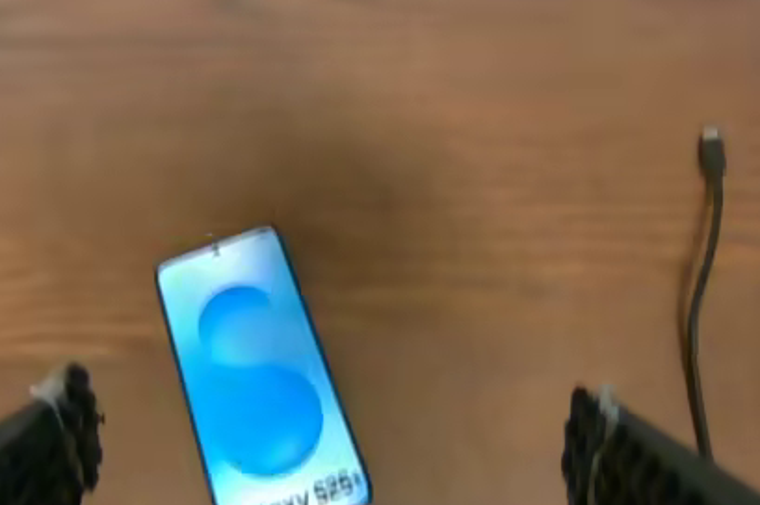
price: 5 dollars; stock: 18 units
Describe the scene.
A phone showing a bright blue screen lies at an angle on a brown wooden surface, left of centre. A dark cable with a metal-tipped connector runs down the right side. Two dark gripper fingers reach in from the lower corners.
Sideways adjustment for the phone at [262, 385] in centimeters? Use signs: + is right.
-3.7
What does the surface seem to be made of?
Brown wood
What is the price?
5 dollars
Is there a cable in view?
Yes, a dark cable lies on the right side.
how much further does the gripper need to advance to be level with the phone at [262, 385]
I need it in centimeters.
16.8
